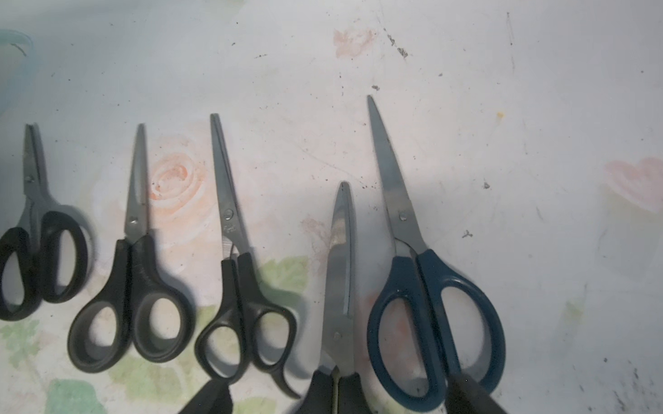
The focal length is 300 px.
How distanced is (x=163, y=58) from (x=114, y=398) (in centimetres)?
20.5

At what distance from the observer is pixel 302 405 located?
14.8cm

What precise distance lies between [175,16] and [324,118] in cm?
14.3

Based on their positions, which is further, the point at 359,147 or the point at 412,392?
the point at 359,147

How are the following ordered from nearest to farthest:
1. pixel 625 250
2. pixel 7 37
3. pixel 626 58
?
pixel 625 250 < pixel 626 58 < pixel 7 37

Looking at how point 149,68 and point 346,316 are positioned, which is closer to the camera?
point 346,316

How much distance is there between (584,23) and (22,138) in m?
0.394

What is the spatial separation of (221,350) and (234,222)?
0.217 ft

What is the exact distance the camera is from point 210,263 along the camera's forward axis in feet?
0.578

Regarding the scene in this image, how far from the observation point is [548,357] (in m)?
0.155

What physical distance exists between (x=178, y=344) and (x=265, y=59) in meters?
0.179

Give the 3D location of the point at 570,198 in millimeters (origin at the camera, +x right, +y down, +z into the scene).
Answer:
(139, -5, 179)

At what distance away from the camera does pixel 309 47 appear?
0.219m

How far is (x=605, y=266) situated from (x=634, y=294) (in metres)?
0.018

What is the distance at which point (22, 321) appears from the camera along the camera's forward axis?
17.0cm

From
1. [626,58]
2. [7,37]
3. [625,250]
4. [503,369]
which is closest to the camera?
[503,369]

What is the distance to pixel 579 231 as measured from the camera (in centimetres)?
17.3

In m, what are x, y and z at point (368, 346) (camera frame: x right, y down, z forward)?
(0.019, 0.067, 0.155)

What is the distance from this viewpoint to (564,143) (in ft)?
0.622

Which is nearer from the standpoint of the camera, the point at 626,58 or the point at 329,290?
the point at 329,290

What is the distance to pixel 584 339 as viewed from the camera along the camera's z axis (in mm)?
157

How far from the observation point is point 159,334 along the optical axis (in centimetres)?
16.6

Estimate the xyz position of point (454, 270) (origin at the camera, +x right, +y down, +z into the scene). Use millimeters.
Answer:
(68, 33, 169)
